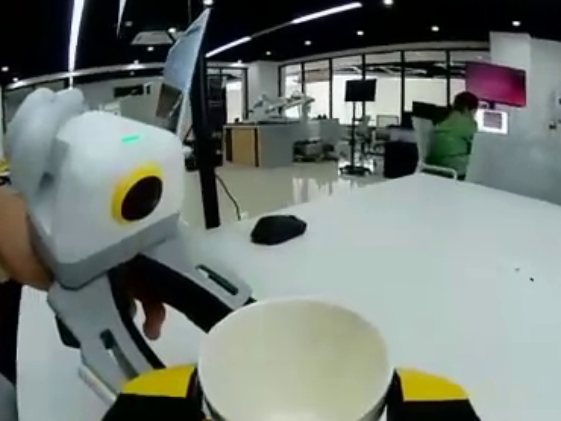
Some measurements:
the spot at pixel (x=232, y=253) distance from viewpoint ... 0.5 m
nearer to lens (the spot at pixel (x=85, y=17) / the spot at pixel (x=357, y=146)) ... the spot at pixel (x=85, y=17)
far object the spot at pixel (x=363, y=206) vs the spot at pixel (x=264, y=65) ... the spot at pixel (x=264, y=65)
